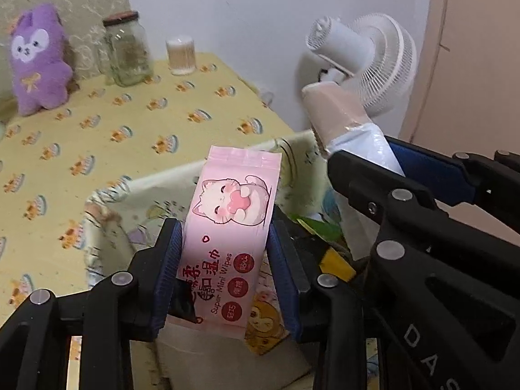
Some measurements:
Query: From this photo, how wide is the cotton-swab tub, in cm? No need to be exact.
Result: 6 cm
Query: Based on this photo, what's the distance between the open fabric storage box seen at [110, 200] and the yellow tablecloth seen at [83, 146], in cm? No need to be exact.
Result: 25 cm
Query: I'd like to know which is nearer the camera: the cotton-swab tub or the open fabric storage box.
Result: the open fabric storage box
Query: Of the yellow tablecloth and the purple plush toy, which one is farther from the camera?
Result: the purple plush toy
